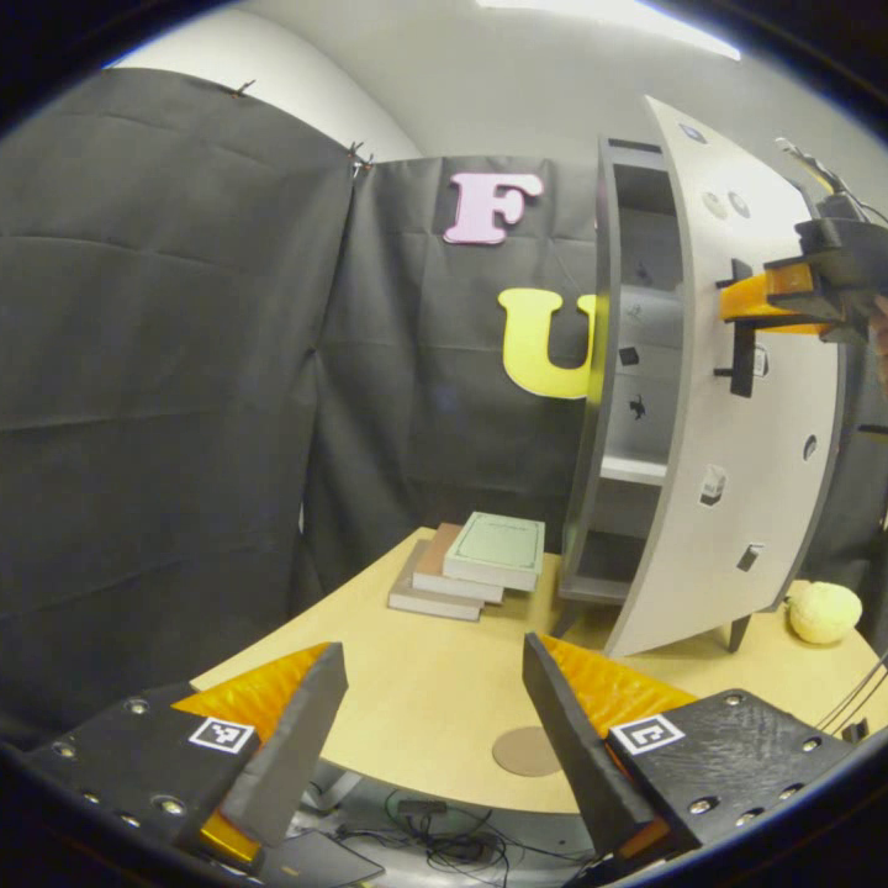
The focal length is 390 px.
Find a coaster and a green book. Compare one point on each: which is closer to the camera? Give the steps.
Coaster: at (521, 738), depth ≈ 35.5 cm
Green book: at (500, 546), depth ≈ 71.2 cm
Depths: 35.5 < 71.2
Answer: coaster
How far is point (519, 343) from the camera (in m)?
0.934
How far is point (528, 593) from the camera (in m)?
0.738
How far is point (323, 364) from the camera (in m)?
1.075
